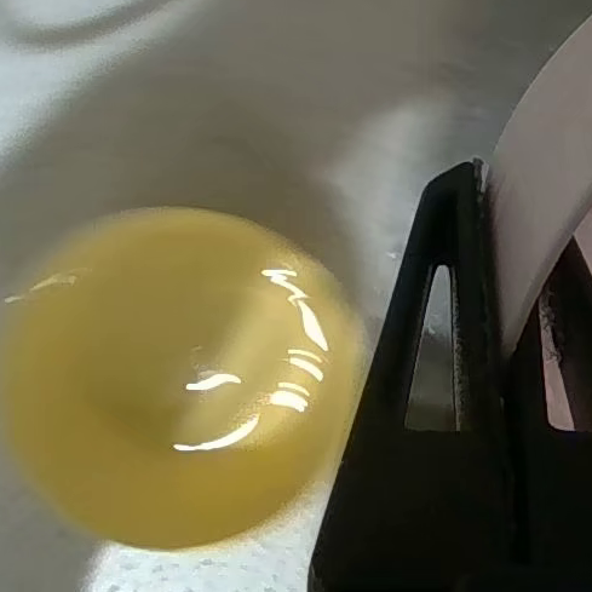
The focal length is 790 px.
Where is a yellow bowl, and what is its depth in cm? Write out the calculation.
Pixel: (171, 378)
Endpoints: (50, 503), (301, 251)
Span in pixels = sqrt((301 - 50)**2 + (503 - 251)**2) = 356 px
True span ~ 12.8 cm
Distance = focal length * true span / span in pixels = 790 * 12.8 / 356 = 28.4 cm
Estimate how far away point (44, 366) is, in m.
0.293
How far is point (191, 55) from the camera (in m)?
0.296
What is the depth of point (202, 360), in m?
0.307
